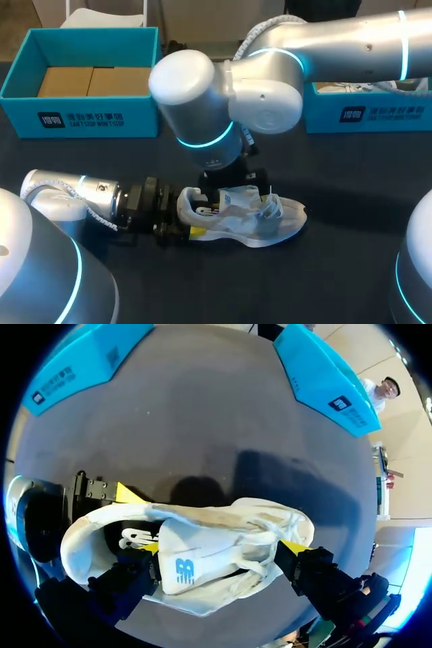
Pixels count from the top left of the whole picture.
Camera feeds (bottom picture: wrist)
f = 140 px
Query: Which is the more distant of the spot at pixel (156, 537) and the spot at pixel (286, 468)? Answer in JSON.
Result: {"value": "spot at pixel (286, 468)"}
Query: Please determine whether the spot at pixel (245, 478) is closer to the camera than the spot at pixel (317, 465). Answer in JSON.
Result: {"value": true}
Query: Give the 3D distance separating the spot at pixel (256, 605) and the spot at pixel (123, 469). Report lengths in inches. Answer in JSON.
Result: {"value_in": 12.6}
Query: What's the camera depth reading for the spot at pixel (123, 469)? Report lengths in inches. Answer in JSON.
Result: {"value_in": 6.2}
